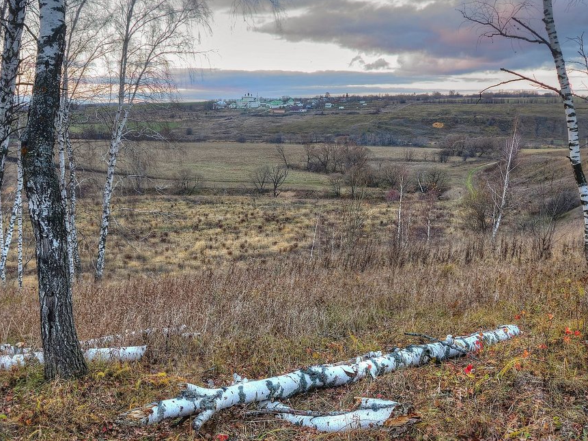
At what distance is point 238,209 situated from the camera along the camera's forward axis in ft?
139

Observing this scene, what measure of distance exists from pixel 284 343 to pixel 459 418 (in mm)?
2689

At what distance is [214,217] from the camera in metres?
37.9

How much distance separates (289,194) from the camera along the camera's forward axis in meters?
51.5

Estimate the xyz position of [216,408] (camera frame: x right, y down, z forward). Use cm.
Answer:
(-72, 176, 401)

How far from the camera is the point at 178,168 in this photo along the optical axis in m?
56.3

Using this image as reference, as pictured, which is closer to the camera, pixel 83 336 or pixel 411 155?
pixel 83 336

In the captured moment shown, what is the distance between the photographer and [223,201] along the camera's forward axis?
154 feet

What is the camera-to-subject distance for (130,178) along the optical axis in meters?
16.8

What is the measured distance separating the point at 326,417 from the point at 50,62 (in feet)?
14.2

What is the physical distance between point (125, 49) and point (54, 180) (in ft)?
39.6

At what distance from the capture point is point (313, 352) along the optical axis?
5.72 m

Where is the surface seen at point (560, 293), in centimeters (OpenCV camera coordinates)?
(455, 125, 746)

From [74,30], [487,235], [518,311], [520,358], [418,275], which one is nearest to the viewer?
[520,358]

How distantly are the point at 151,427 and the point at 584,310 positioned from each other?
5.93m

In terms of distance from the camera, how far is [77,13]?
11.7 m

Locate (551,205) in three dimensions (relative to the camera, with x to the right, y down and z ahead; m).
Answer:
(18.49, -1.09, 31.45)

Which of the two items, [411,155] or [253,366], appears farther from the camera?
[411,155]

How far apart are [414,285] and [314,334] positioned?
116 inches

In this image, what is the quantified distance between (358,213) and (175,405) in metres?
15.0

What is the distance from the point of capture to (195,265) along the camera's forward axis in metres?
23.3

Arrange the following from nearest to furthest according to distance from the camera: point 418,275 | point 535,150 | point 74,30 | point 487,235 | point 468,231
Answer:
1. point 418,275
2. point 74,30
3. point 487,235
4. point 468,231
5. point 535,150

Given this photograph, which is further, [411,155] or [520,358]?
[411,155]
